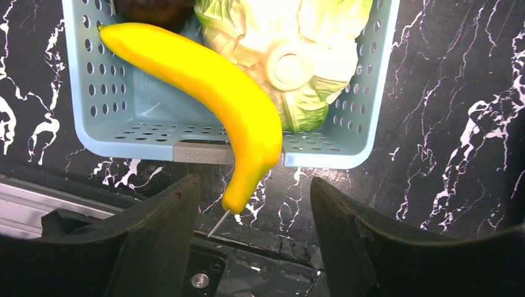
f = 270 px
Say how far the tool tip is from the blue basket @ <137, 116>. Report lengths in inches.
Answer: 6.3 inches
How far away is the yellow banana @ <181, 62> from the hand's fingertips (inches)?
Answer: 3.9 inches
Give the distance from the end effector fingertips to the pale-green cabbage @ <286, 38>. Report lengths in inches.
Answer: 3.8 inches
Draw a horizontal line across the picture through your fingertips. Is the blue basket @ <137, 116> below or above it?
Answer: above
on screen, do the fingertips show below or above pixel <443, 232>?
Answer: above
